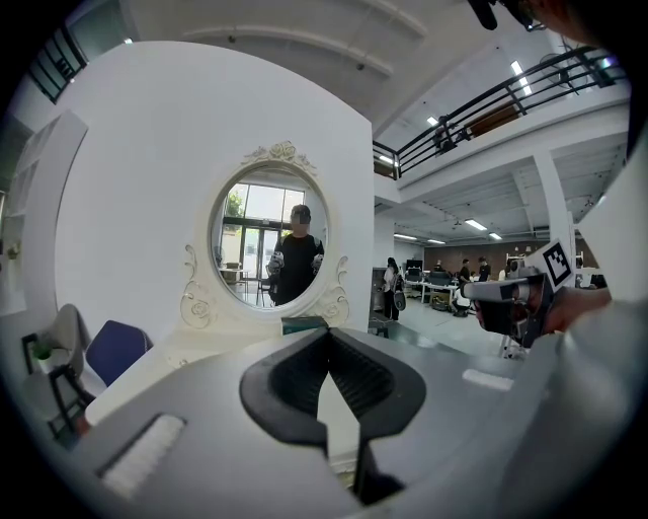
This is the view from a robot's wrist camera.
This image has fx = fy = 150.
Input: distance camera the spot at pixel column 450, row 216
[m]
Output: 3.70 m
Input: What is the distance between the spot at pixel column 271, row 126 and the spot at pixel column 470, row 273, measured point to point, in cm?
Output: 664 cm
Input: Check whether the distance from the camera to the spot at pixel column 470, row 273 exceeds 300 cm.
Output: Yes
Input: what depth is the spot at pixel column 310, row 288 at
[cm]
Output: 58 cm
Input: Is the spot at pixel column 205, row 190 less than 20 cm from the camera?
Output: No
